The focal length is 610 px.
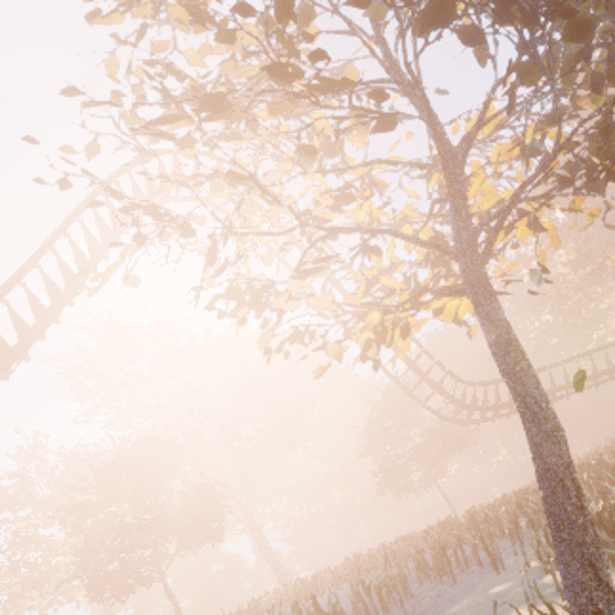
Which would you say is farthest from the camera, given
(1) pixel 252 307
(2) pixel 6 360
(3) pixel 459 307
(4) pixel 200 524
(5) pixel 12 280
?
(4) pixel 200 524

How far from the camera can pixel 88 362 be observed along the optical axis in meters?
52.7

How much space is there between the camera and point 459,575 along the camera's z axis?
15468 millimetres

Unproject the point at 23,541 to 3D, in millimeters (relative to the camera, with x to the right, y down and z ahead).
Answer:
(-18913, 16248, 44723)

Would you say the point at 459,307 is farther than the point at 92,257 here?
No

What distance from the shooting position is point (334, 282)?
29.2m

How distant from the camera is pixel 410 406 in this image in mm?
42587

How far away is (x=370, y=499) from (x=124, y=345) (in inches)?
1326

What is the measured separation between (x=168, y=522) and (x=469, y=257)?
31.1 meters

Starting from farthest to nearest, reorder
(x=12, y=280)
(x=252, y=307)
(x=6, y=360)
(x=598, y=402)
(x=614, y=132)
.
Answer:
(x=598, y=402)
(x=12, y=280)
(x=6, y=360)
(x=252, y=307)
(x=614, y=132)

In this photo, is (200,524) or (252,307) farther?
(200,524)

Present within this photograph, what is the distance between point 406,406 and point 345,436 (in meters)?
30.2

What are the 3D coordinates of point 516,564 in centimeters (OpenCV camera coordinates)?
(514, 629, 1395)

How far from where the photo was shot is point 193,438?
4440cm

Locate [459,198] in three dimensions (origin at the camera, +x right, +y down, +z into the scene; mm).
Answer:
(2345, -1611, 8993)

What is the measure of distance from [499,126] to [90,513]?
3172 centimetres

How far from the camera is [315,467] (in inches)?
2435

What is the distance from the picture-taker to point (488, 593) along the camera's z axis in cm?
1243

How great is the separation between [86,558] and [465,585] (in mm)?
28381

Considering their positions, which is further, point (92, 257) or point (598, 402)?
point (598, 402)

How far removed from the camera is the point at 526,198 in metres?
9.65

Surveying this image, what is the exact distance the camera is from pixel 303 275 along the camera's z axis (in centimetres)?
1045

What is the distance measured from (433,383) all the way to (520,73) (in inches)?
902
